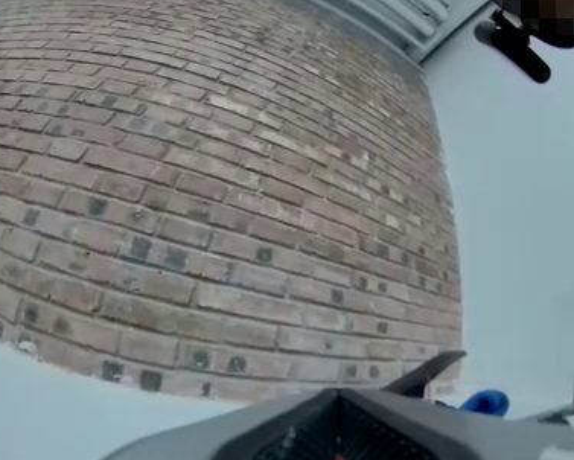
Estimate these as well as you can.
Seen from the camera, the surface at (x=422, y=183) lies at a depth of 85cm.
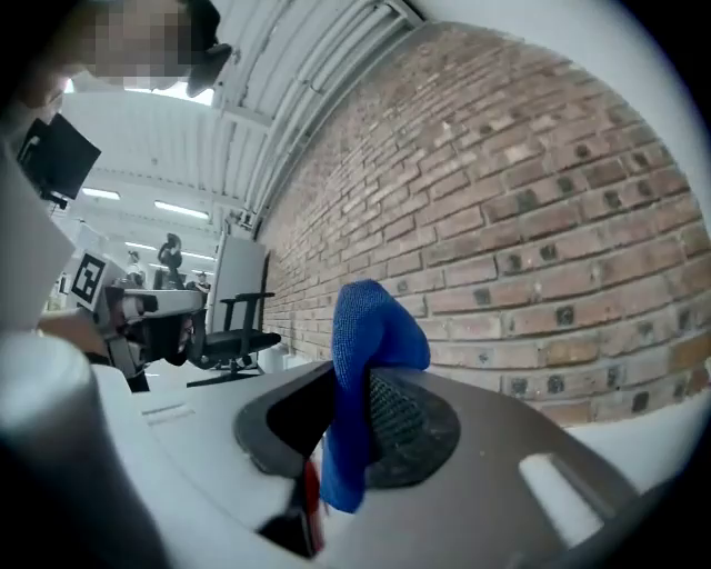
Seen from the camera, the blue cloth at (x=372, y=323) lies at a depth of 10cm.
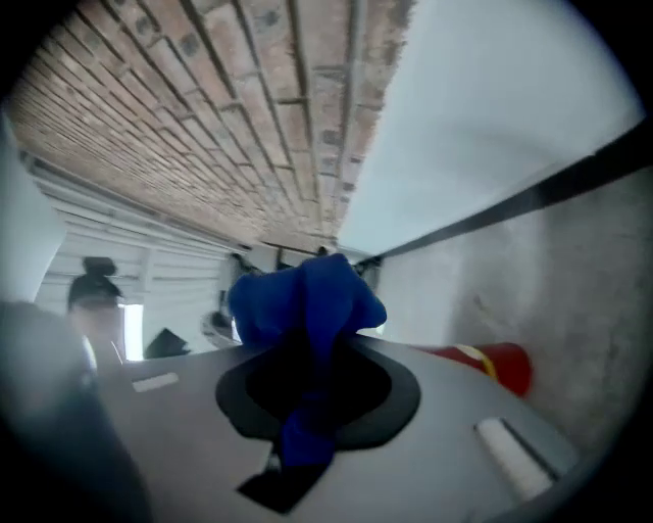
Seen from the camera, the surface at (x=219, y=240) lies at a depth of 250cm.
